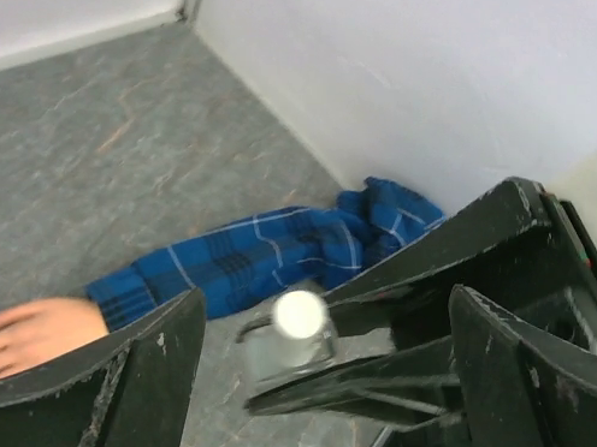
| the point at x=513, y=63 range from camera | 59.2 cm |
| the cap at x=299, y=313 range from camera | 14.4 cm |
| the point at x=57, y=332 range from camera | 49.2 cm |
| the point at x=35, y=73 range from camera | 68.3 cm |
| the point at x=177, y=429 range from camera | 12.6 cm |
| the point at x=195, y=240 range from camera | 60.3 cm |
